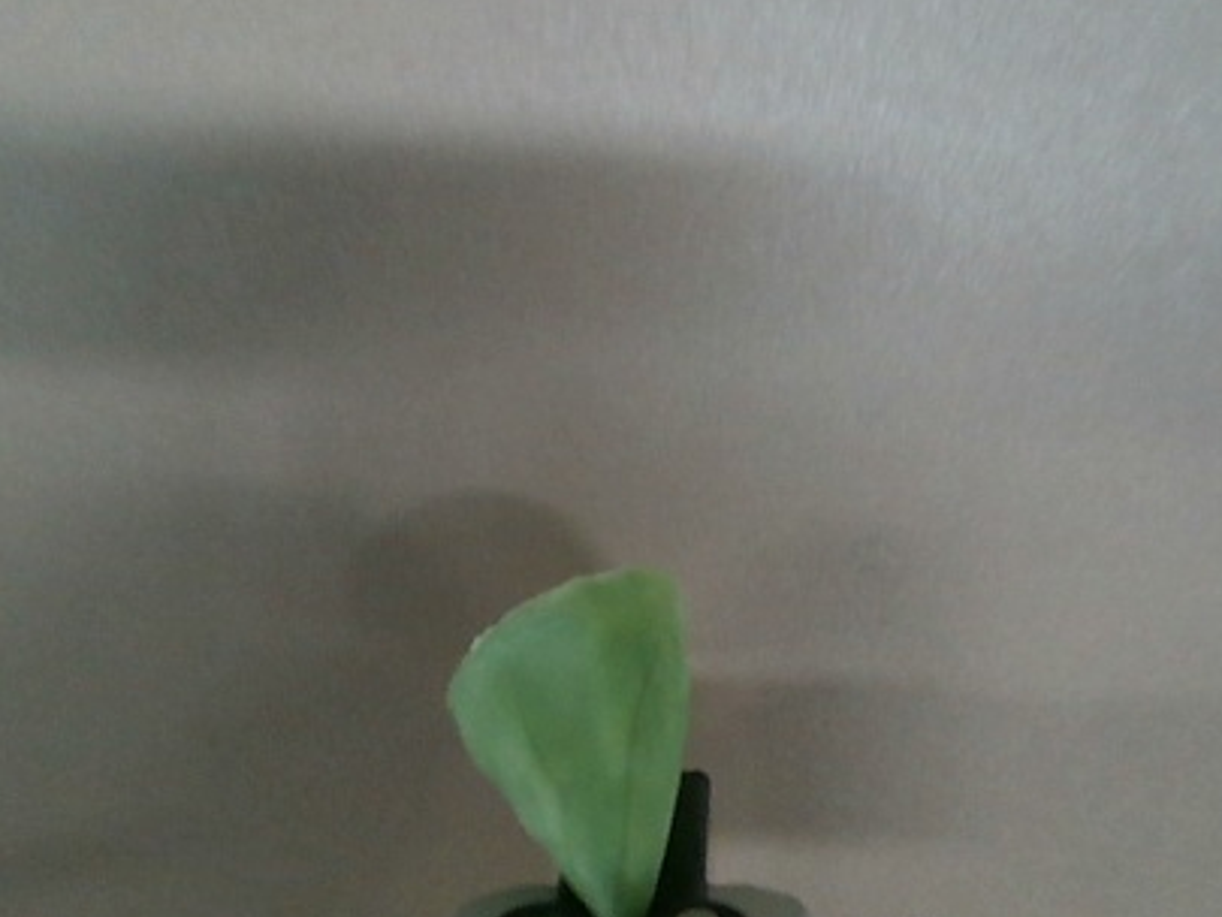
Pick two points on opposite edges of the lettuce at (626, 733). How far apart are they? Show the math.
Actual span: about 2.5 cm
Endpoints: (517, 817), (690, 685)
Span in the image = sqrt((690 - 517)^2 + (817 - 685)^2) = 218 px
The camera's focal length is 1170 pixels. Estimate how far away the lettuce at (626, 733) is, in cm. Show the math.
Distance = focal length * actual span / span in the image = 1170 * 2.5 / 218 = 13.4 cm
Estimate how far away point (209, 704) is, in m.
0.171
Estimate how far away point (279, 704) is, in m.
0.172
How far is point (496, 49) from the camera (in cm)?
15.6
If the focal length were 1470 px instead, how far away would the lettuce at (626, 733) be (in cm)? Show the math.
Distance = focal length * actual span / span in the image = 1470 * 2.5 / 218 = 16.9 cm
